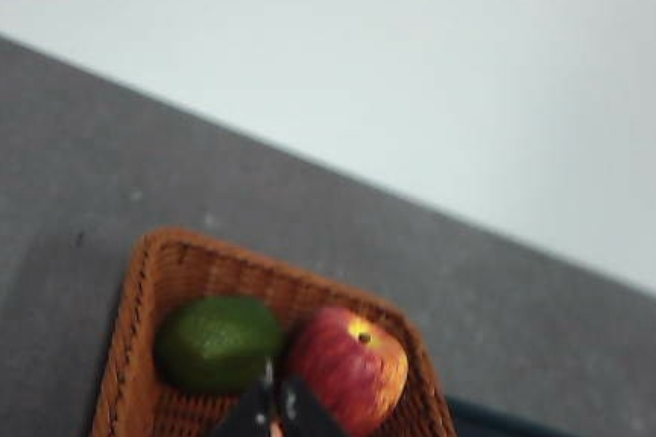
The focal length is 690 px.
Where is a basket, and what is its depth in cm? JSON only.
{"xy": [151, 425], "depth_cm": 36.6}
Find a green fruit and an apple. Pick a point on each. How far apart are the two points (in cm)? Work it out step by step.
Green fruit: at (219, 342), depth ~ 37.3 cm
Apple: at (346, 357), depth ~ 38.1 cm
Gap in the image plane ~ 7.0 cm
Depth gap = 38.1 - 37.3 = 0.8 cm
Total distance = sqrt(gap in the image plane**2 + depth gap**2) = sqrt(7.0**2 + 0.8**2) = 7.0 cm
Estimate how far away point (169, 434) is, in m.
0.373
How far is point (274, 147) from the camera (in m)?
0.761
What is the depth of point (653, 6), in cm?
69.5
